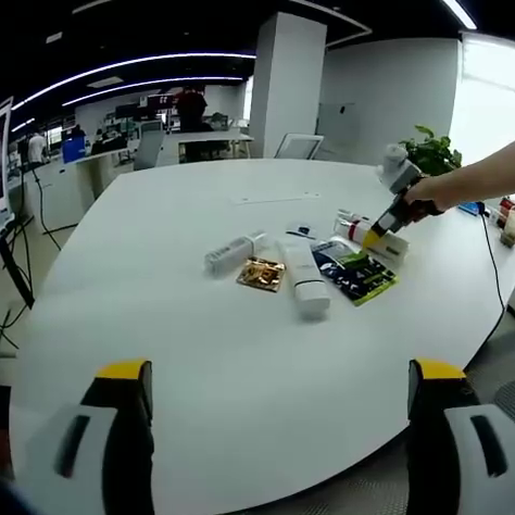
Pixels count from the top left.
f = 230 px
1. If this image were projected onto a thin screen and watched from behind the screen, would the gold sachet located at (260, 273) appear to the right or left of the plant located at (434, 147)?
right
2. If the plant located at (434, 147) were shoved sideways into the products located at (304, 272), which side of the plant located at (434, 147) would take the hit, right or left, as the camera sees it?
left
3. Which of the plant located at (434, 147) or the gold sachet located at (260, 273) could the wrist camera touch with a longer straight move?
the plant
